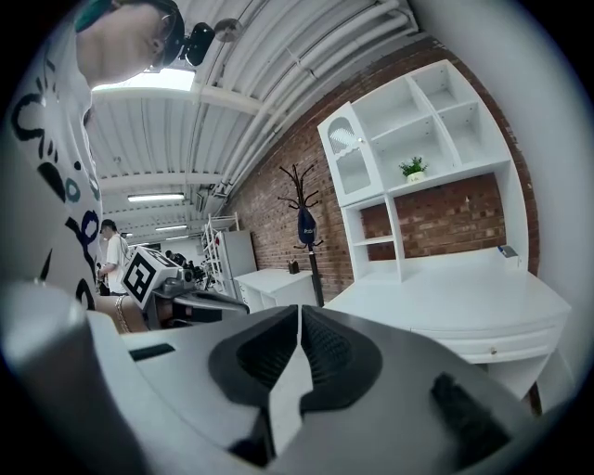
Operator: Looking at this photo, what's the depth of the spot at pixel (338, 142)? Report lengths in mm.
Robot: 809 mm
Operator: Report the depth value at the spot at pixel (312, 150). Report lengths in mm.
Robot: 1364 mm
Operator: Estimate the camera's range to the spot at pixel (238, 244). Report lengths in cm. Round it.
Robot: 242 cm
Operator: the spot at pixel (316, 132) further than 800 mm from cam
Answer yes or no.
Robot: Yes
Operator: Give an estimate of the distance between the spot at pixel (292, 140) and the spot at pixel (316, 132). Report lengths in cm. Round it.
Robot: 40 cm
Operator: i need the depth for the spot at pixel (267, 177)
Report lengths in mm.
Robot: 2057 mm
